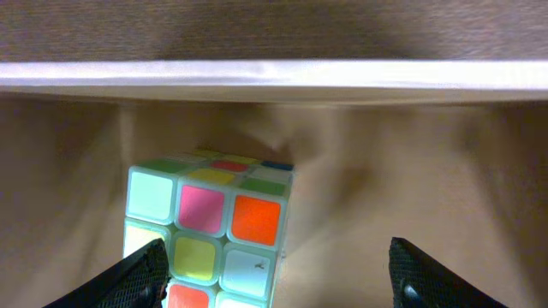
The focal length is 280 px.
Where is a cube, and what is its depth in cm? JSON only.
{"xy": [205, 235], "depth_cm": 10.0}
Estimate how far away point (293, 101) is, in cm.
13.9
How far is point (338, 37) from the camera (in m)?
0.133
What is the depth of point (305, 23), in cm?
13.5
